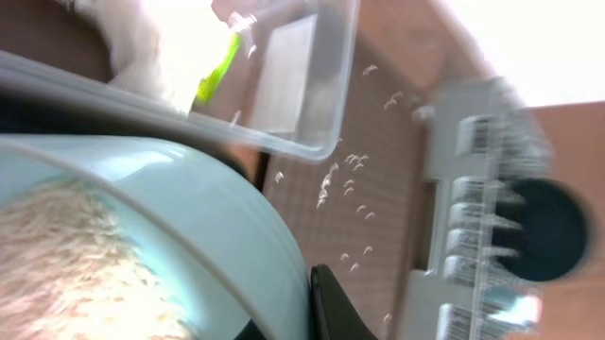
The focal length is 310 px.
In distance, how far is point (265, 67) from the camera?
0.252 meters

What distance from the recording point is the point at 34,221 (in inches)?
3.93

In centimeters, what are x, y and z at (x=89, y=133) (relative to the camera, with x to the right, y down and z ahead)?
(-12.4, -2.1, 17.5)

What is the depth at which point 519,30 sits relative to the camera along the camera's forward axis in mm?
578

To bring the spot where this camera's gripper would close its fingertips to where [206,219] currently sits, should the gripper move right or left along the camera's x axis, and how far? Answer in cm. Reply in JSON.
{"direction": "left", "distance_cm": 2.1}

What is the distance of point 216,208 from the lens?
2.96 inches

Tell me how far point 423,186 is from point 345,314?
47.7 cm

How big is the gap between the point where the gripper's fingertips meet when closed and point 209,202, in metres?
0.040

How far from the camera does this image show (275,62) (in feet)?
0.796

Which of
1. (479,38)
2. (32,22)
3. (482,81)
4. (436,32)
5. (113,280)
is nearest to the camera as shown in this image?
(113,280)

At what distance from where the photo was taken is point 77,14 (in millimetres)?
176

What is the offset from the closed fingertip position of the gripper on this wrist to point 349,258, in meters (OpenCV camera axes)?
(0.055, 0.072, 0.275)

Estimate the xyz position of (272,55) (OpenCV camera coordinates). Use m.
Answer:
(-0.026, -0.093, 0.247)

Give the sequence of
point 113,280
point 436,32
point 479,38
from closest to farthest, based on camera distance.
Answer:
point 113,280 < point 436,32 < point 479,38

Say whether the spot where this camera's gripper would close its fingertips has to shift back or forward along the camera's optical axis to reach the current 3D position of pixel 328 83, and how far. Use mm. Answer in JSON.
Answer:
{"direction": "forward", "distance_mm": 108}

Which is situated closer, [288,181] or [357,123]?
[288,181]

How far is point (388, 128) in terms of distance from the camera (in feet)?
1.384

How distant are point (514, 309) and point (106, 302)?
70.5 centimetres

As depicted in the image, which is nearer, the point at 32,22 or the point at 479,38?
the point at 32,22

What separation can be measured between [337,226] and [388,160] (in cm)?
13.2

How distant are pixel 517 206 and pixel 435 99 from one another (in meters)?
0.319

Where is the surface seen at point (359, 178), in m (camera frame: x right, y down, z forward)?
(0.068, 0.010, 0.380)

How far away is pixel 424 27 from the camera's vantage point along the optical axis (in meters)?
0.496

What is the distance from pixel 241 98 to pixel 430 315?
0.416 m

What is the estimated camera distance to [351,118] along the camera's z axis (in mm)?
362

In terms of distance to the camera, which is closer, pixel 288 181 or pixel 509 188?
pixel 288 181

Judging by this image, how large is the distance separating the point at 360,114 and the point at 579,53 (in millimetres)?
574
